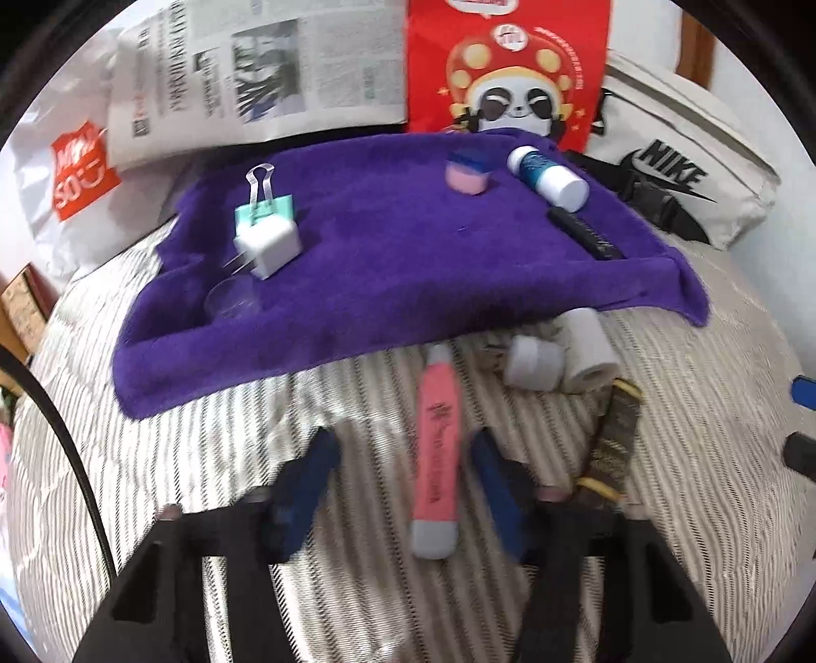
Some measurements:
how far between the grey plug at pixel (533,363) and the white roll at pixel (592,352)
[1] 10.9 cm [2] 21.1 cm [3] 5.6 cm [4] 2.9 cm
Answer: 4
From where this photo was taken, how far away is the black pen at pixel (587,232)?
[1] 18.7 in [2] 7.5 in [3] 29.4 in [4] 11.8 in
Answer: 2
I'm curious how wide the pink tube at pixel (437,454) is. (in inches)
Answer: 0.7 in.
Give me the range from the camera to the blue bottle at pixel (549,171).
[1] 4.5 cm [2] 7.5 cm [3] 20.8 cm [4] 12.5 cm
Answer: 3
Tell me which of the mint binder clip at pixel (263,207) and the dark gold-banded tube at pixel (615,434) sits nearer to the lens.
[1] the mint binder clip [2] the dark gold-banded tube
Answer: 2
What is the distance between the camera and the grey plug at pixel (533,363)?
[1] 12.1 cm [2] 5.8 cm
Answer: 1
